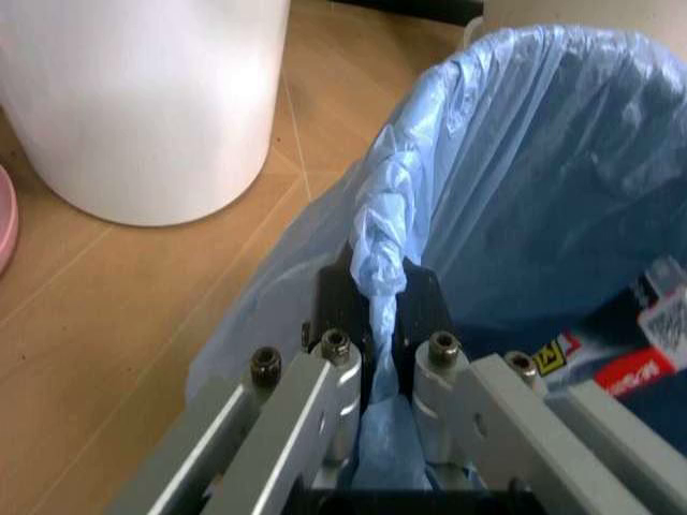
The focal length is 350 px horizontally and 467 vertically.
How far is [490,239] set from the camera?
208 mm

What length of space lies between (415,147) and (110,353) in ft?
1.35

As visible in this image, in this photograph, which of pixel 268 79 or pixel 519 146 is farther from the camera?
pixel 268 79

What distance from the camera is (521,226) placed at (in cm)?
20.1

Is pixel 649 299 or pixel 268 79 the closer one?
pixel 649 299

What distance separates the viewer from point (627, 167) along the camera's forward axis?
174 mm

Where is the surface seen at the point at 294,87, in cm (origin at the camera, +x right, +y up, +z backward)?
(-9.3, 25.7, -68.8)

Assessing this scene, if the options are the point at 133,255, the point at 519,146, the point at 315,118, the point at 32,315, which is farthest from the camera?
the point at 315,118

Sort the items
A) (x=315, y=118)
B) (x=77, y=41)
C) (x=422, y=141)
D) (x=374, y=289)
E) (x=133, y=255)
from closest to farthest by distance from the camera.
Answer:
1. (x=374, y=289)
2. (x=422, y=141)
3. (x=77, y=41)
4. (x=133, y=255)
5. (x=315, y=118)

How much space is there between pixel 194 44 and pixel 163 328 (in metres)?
0.25

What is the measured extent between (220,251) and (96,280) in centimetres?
14.9

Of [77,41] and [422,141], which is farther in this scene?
[77,41]

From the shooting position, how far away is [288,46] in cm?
74.0

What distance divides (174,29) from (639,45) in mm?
342

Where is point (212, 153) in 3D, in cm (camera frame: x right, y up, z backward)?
(-16.2, 10.0, -43.4)

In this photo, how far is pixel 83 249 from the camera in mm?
433

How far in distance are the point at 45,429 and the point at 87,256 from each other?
0.514 ft

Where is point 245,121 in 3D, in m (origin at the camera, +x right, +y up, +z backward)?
(-0.124, 0.134, -0.447)

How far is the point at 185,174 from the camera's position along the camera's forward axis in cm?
42.9

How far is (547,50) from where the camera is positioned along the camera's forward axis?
0.492 ft

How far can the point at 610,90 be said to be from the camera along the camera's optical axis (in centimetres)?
15.9

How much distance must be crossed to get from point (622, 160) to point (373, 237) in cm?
15.3

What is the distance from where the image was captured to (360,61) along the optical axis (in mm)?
793
